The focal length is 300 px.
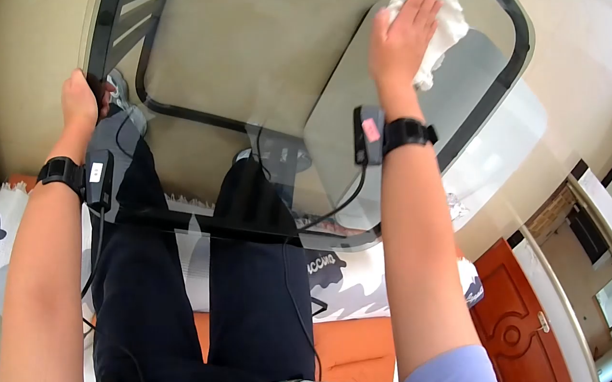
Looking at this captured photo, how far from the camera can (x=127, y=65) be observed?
0.65 metres

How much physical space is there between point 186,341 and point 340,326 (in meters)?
1.06

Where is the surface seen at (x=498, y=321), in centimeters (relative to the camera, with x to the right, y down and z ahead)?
(183.6, 117.6, 212.7)

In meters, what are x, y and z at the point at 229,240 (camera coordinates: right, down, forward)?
(-0.169, 0.109, 0.630)

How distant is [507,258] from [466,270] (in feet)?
3.00

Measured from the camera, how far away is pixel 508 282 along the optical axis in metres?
1.97

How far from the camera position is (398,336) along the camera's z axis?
251mm

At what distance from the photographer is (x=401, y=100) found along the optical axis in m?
0.34

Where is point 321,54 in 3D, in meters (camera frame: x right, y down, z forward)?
(0.049, -0.402, 0.802)

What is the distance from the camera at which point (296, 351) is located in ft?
1.48

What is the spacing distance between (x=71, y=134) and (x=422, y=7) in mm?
469

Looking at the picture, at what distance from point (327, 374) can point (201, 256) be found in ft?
3.31

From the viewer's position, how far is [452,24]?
349 mm

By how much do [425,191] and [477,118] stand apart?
367 mm

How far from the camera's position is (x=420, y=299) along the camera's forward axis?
0.25 meters

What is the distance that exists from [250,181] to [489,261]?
2.23 metres

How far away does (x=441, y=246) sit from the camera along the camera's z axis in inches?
10.58

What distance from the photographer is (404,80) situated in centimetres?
35.0
